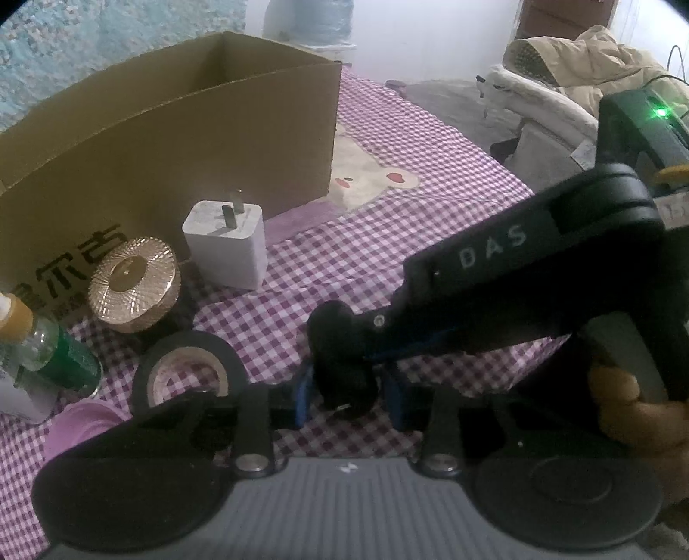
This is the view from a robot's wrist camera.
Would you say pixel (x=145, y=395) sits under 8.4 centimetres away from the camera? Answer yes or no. no
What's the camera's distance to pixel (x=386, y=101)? 38.1 centimetres
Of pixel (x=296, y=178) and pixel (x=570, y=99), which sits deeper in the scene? pixel (x=570, y=99)
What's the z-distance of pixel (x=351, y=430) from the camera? 15.9 centimetres
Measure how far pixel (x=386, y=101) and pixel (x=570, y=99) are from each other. 47.5 centimetres
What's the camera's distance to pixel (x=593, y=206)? 6.7 centimetres
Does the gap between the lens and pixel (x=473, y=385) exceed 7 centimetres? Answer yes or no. yes
